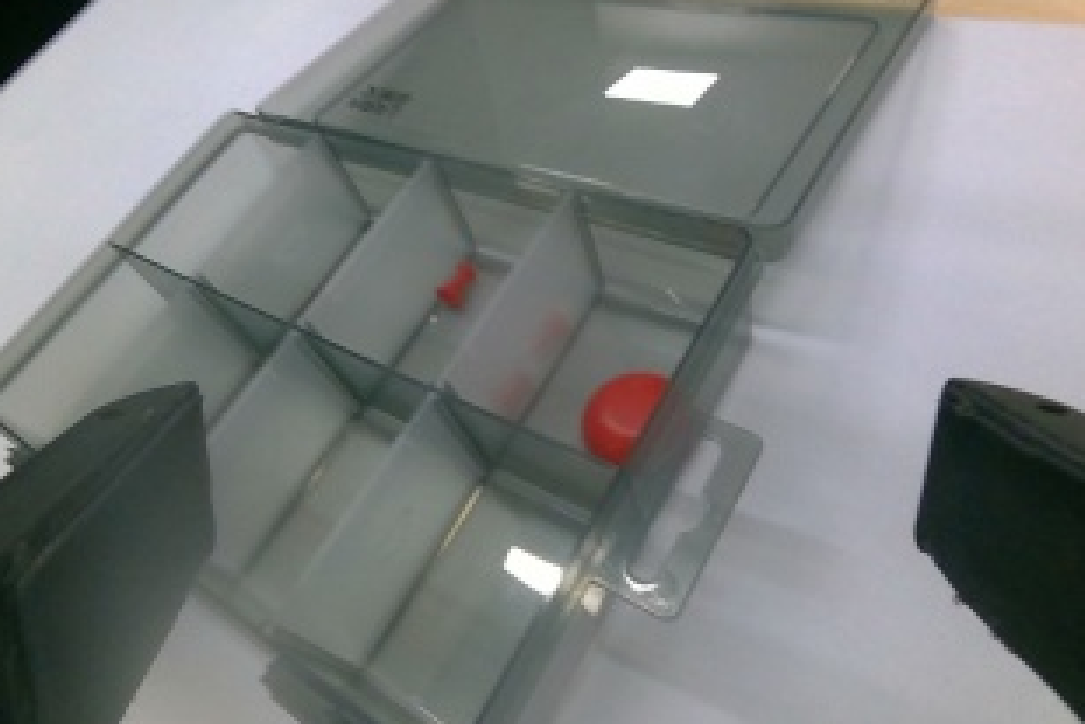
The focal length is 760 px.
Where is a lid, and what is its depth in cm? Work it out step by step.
Location: (659, 82)
Edges: (303, 76), (867, 97)
Span in pixels = sqrt((867 - 303)^2 + (97 - 76)^2) = 564 px
True span: about 20.9 cm
Depth = focal length * true span / span in pixels = 760 * 20.9 / 564 = 28.2 cm
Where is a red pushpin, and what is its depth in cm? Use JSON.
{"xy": [624, 400], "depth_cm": 19.5}
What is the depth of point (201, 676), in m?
0.20
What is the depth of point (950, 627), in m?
0.15
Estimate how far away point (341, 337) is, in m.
0.21
